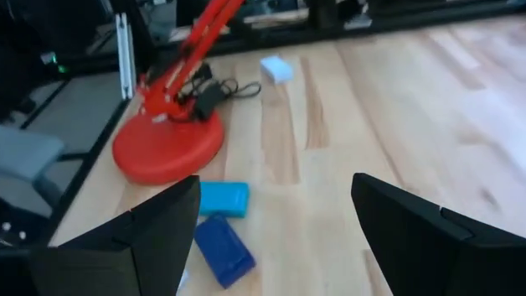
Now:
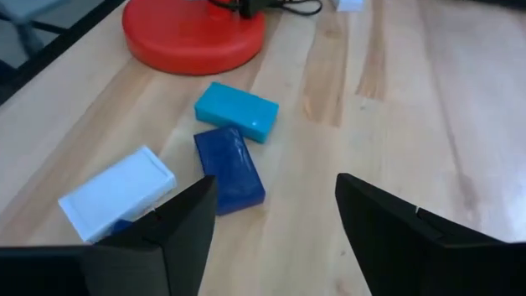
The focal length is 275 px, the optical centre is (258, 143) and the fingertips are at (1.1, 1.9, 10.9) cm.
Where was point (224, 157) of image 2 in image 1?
[215, 241]
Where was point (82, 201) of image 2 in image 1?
out of view
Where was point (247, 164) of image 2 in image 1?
[234, 240]
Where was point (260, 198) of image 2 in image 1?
[251, 263]
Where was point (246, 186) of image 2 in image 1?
[238, 258]
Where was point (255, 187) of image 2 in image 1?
[245, 255]
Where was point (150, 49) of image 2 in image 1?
[141, 172]
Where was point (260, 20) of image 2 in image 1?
[216, 116]
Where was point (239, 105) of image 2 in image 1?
[218, 194]
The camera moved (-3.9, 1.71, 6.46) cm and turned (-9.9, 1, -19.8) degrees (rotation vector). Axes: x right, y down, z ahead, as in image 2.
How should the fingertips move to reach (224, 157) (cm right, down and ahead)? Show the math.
Same point in image 1: (215, 241)
Lens distortion: small
With the camera's turn undone = (215, 241) rotated by (9.9, -1, 19.8) degrees = (190, 171)
Shift in x = 190 − 224 = -34 px
Pixels from centre = 190 − 258 = -68 px
Depth = (focal length × move right − pixels from centre × move ahead) ÷ shift = (275 × (-3.9) − (-68) × 6.46) ÷ (-34) = (-1072.5 − (-439.28)) ÷ (-34) = -633.22 ÷ (-34) = 18.6 cm
Right of the camera = (x − centre x) × depth ÷ focal length = (224 − 258) × 18.6 ÷ 275 = -2.3 cm
Down from the camera = (y − centre y) × depth ÷ focal length = (157 − 143) × 18.6 ÷ 275 = 0.9 cm
From the fingertips = (right, down, depth) − fingertips = (-2.3, 0.9, 18.6) − (1.1, 1.9, 10.9) = (-3.4, -1.0, 7.7) cm
Between the fingers? no
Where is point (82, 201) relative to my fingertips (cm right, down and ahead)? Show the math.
Same point in image 1: out of view, so can't triangulate
Estimated depth ≈ 16.5 cm
Right of the camera = (x − centre x) × depth ÷ focal length = (82 − 258) × 16.5 ÷ 275 = -10.6 cm
Down from the camera = (y − centre y) × depth ÷ focal length = (201 − 143) × 16.5 ÷ 275 = 3.5 cm
From the fingertips = (right, down, depth) − fingertips = (-10.6, 3.5, 16.5) − (1.1, 1.9, 10.9) = (-11.7, 1.6, 5.6) cm
Between the fingers? no
